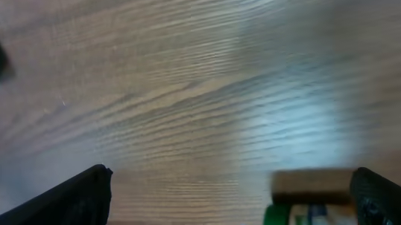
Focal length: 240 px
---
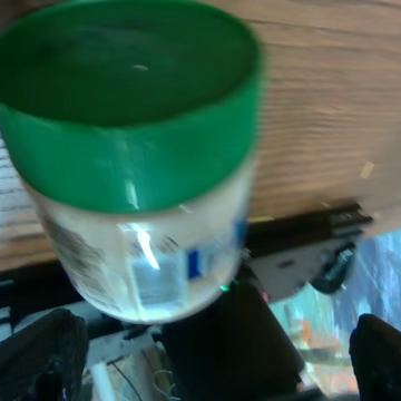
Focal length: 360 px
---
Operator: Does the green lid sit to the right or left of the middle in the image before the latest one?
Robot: Right
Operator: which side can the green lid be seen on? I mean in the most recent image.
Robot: Left
